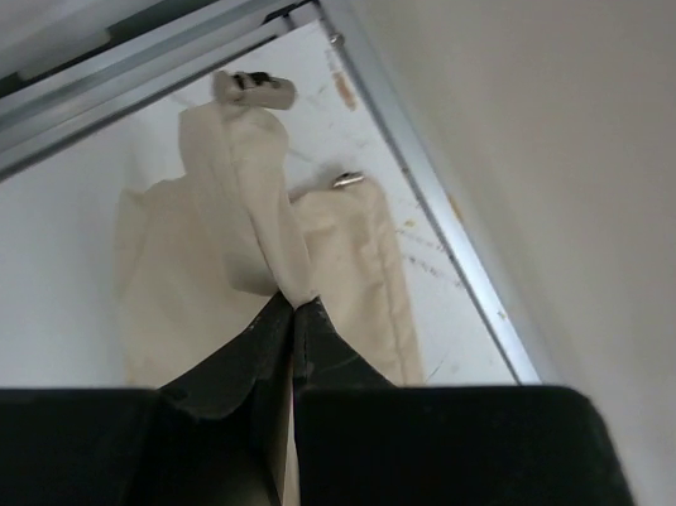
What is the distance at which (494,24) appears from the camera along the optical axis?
0.959 feet

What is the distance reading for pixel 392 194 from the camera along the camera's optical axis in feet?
1.30

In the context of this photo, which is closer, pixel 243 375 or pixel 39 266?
pixel 243 375

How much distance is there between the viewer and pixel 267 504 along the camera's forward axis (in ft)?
0.23

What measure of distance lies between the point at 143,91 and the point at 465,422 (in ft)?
1.16

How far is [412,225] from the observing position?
405 millimetres

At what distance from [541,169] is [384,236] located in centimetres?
12.2

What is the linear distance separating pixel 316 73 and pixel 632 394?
0.34 meters

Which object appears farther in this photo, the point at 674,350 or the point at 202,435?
the point at 674,350

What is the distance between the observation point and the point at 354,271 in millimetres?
375

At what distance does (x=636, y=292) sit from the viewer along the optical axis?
317 mm

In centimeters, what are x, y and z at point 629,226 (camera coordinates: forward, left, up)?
(29.3, -17.1, 1.6)

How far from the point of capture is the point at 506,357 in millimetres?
450

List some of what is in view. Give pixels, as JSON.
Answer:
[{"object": "trousers", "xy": [231, 244]}]

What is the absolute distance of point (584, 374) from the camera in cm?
41.1

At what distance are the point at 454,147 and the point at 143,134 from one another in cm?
22.8

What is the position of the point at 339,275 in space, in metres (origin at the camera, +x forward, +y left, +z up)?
(0.366, -0.001, -0.017)

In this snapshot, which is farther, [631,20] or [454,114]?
[454,114]
